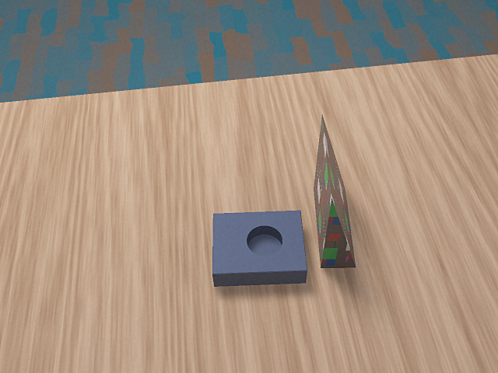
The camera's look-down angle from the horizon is 51°.
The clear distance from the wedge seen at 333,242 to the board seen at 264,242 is 1.3 cm.
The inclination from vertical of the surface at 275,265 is 90°.
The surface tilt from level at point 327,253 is 90°.
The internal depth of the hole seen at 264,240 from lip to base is 1.2 cm.
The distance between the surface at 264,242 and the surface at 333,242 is 6.1 cm.
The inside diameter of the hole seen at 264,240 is 2.8 cm.
